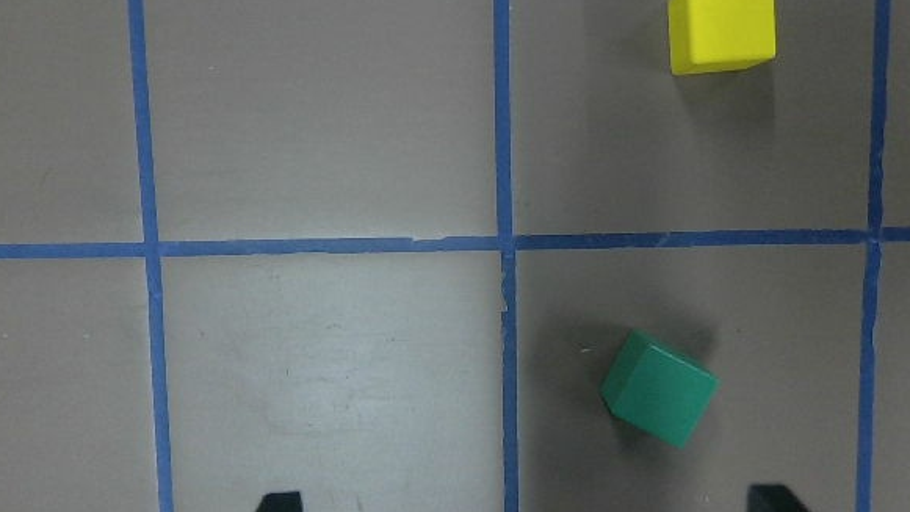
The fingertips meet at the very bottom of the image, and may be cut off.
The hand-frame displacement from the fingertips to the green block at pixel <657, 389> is 0.101 metres right, 0.060 metres down and 0.269 metres forward.
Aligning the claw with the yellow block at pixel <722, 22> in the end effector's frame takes 0.134 metres right and 0.154 metres up.
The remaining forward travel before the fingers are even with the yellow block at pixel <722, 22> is 0.276 metres.
